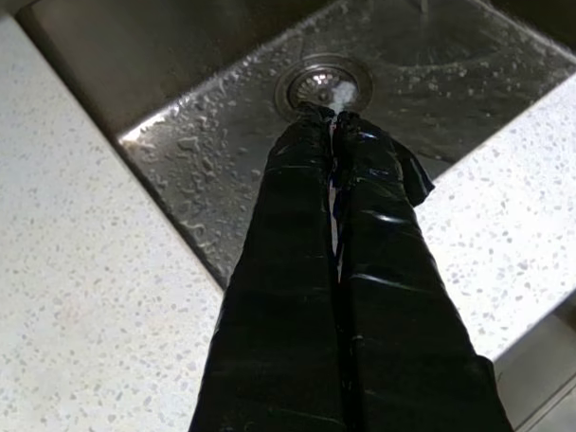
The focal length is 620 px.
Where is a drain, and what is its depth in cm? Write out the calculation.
Location: (327, 81)
Opposite edges: (275, 91), (369, 78)
Size in the image = √((369 - 275)² + (91 - 78)²) = 95 px
Actual size ≈ 11.1 cm
Distance from the camera = focal length · actual size / size in the image = 620 · 11.1 / 95 = 72.4 cm
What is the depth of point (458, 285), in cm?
33.2
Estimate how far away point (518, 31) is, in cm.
72.7
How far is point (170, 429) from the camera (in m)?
0.316
